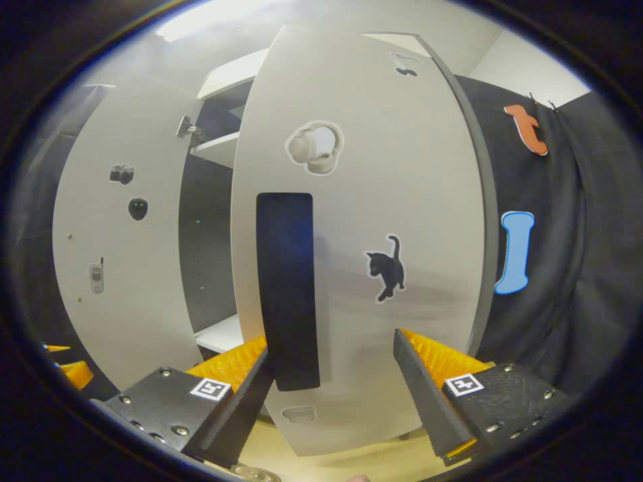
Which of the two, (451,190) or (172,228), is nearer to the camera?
(451,190)

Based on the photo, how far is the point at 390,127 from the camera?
14.7 cm

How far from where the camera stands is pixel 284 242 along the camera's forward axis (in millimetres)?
115

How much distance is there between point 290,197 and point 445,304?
0.156 metres

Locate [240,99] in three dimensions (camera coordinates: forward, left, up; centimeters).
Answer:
(37.4, 20.1, 38.3)

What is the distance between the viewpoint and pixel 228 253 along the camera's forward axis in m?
0.502

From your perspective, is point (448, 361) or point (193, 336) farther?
point (193, 336)

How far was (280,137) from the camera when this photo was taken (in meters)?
0.143

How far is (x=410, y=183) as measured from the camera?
0.148 meters

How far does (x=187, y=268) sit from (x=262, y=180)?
12.98 inches

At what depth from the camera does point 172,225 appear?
0.319 meters

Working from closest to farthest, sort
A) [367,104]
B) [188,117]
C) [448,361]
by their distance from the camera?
[448,361], [367,104], [188,117]

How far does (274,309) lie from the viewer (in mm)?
113

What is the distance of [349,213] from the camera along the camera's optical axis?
14.6 centimetres

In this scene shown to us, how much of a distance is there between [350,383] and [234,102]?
625 mm

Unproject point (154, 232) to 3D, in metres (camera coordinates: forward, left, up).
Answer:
(0.275, 0.280, 0.018)

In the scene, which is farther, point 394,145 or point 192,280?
point 192,280

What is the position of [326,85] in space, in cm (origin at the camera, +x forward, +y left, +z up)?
(14.4, -0.1, 16.1)

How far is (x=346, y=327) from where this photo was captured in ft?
0.481

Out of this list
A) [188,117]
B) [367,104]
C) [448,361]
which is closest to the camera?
[448,361]

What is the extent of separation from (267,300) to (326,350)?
0.247 ft

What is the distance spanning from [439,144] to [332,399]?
11.09 inches

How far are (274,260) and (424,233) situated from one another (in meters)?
0.111
